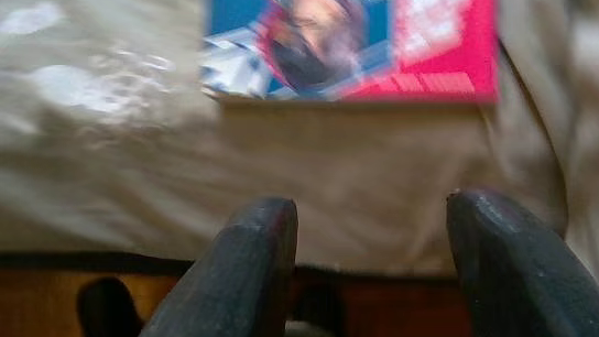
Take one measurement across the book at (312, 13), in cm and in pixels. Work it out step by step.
Actual size ≈ 13.9 cm
Edge pixels: (209, 13), (493, 13)
Apparent size = 493 - 209 = 284 px
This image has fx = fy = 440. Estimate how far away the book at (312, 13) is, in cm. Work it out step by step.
Depth = focal length × actual size / apparent size = 440 × 13.9 / 284 = 21.5 cm
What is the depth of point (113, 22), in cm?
22.3
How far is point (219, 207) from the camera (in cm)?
25.3
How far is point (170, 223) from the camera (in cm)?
26.1
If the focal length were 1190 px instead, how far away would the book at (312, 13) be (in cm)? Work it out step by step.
Depth = focal length × actual size / apparent size = 1190 × 13.9 / 284 = 58.2 cm
